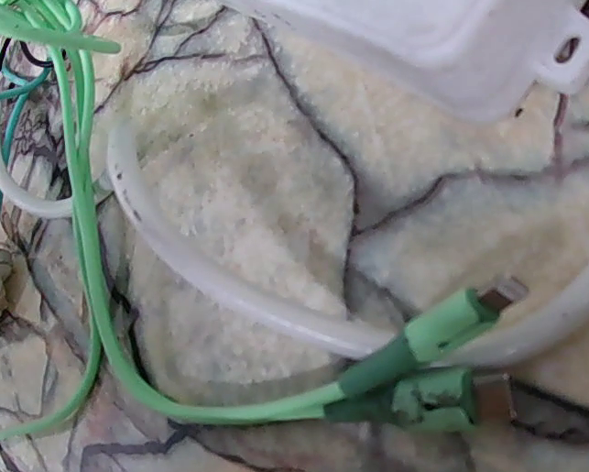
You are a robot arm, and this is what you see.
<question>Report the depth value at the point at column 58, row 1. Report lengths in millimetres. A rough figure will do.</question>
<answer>Roughly 174 mm from the viewpoint.</answer>
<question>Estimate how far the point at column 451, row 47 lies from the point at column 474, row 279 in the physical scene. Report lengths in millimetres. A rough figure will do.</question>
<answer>Roughly 44 mm in a straight line.</answer>
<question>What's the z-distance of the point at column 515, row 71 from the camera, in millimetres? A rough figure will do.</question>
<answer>It's 101 mm away.</answer>
